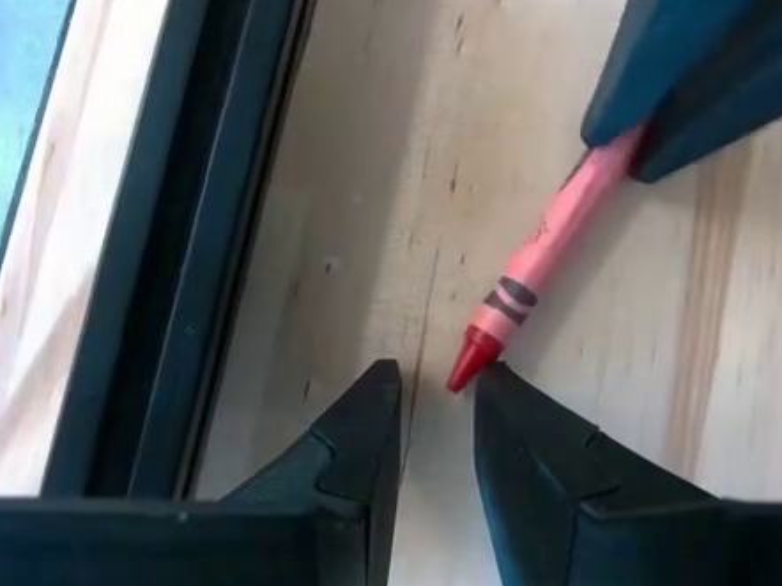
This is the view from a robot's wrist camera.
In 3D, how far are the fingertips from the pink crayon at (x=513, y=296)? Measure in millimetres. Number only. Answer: 23
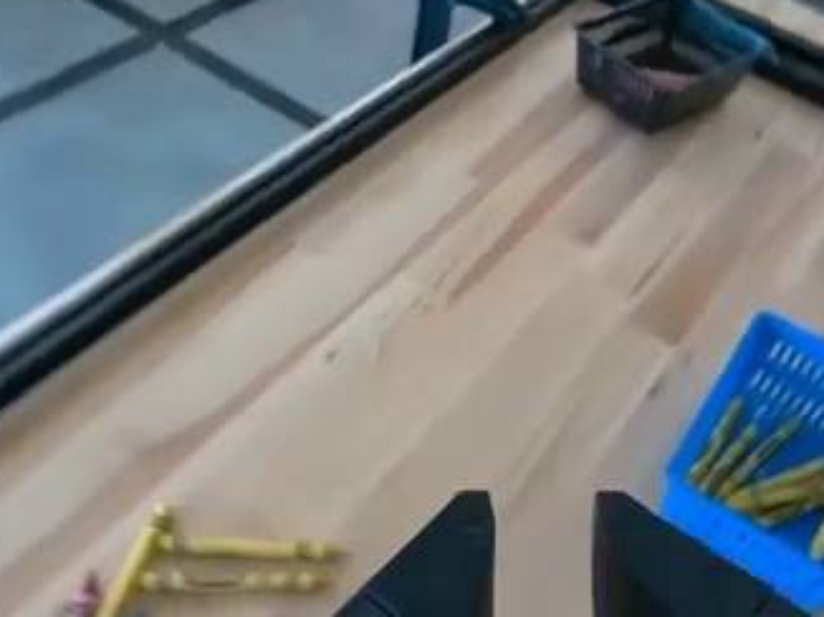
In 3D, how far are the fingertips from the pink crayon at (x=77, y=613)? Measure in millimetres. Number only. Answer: 342
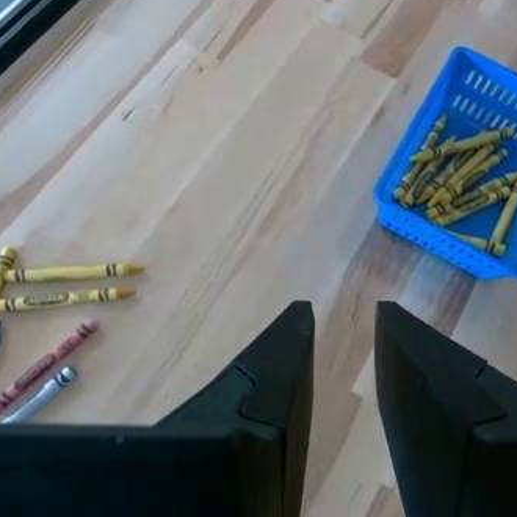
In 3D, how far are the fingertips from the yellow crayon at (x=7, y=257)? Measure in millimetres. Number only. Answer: 320
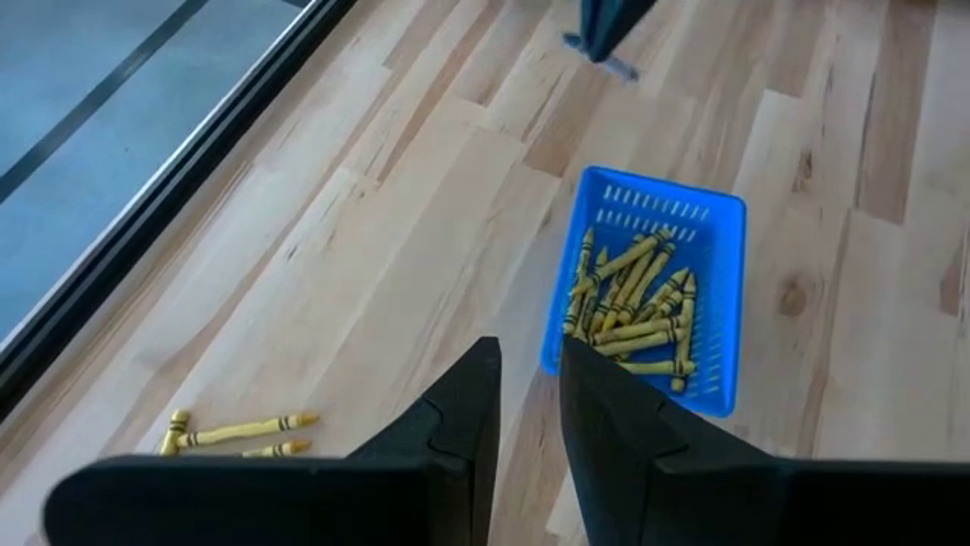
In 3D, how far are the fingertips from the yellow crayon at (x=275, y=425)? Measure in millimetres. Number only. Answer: 278
